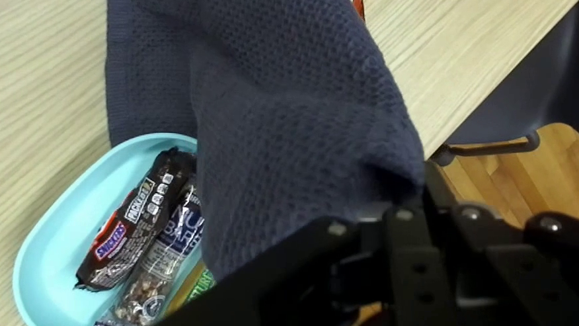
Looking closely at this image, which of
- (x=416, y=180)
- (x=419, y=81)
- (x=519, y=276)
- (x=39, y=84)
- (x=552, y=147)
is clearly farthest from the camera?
(x=552, y=147)

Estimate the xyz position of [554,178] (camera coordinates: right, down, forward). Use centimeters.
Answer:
(85.0, 4.9, 149.4)

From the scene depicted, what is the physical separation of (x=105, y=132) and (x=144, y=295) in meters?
0.132

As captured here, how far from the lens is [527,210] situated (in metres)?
1.474

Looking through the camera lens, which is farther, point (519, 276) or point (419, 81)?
point (419, 81)

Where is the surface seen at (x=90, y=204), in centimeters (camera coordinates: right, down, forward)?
(-15.7, 3.2, 39.5)

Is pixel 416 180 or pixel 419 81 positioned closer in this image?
pixel 416 180

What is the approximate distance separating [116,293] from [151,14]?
22.2 cm

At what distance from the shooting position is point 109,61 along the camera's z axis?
1.257 feet

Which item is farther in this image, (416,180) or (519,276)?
(416,180)

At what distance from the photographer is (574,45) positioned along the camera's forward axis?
2.841ft

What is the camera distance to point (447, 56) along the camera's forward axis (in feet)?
1.598

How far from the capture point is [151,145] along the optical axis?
0.387 metres

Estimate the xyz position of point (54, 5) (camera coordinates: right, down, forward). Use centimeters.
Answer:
(-17.5, -11.8, 37.0)

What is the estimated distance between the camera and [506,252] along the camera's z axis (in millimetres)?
100

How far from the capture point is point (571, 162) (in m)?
1.510

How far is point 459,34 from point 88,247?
0.402 m

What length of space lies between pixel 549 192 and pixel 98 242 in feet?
4.859

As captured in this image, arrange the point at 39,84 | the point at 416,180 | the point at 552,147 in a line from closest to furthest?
the point at 416,180
the point at 39,84
the point at 552,147

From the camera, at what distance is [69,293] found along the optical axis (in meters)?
0.399

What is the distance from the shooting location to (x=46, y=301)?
15.27 inches

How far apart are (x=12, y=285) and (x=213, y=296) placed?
0.353 m

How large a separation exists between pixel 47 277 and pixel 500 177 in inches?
52.02
